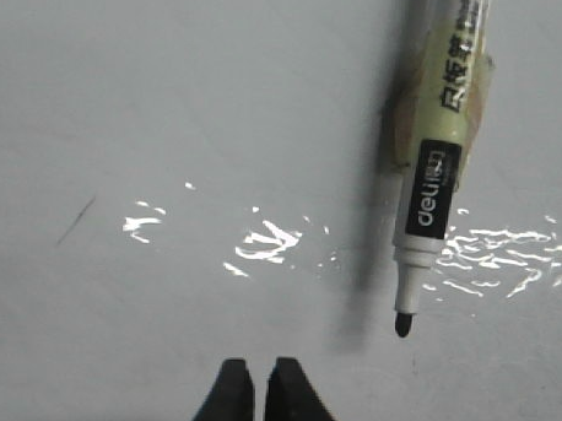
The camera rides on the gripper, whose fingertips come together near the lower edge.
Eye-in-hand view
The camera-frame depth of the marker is 17.9 cm.
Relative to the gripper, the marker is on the right.
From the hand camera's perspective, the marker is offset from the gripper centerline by 4.3 cm up.
